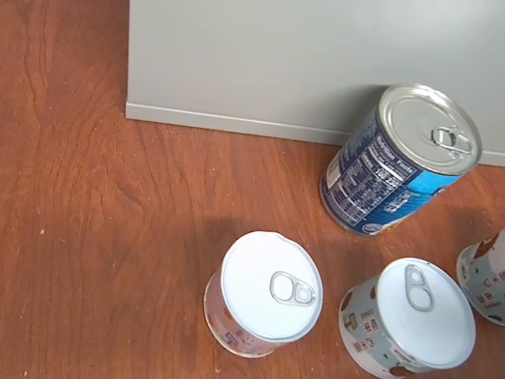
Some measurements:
Question: The white lid at 261,254 width?
Answer: 2.9 inches

Question: What depth would a depth sensor at the camera report for the white lid at 261,254?
Answer: 11.2 inches

Question: Where along the depth axis is the blue can, counting from the camera?
Answer: 11.7 inches

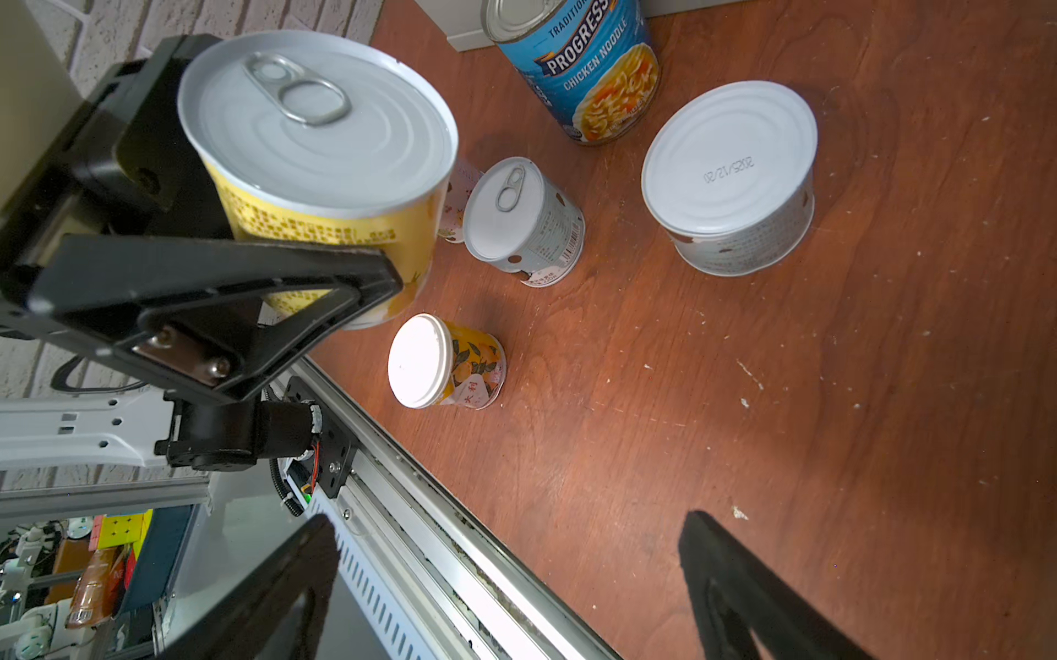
Question: The small white can at 523,223 width?
Answer: 3.8 inches

Question: What depth would a depth sensor at the camera report for the white lid at 746,120?
Answer: 7.0 inches

Question: Where along the depth axis is the Progresso can at 578,47, counting from the camera?
Answer: 8.8 inches

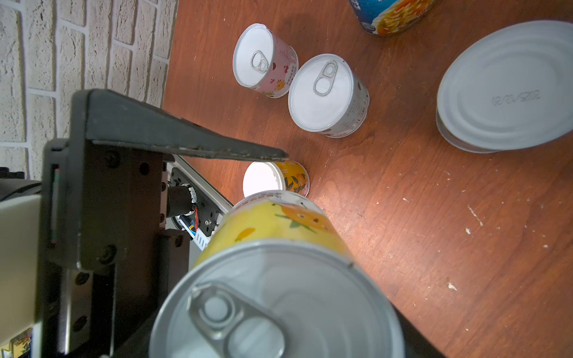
Question: What depth would a depth sensor at the camera report for the small white can at 329,98?
Answer: 8.3 inches

Question: Where along the depth axis is the Progresso can at 385,16, counting from the camera?
Answer: 7.6 inches

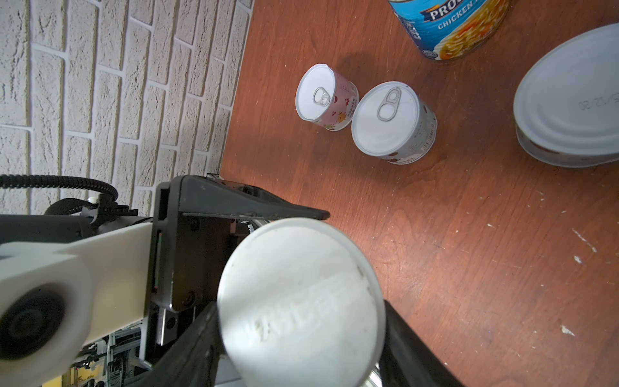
Question: What depth would a depth sensor at the camera report for the white lid at 301,304?
Answer: 3.2 inches

Question: Where along the depth axis is the pale-labelled can at 394,121, counting from the camera?
Answer: 9.0 inches

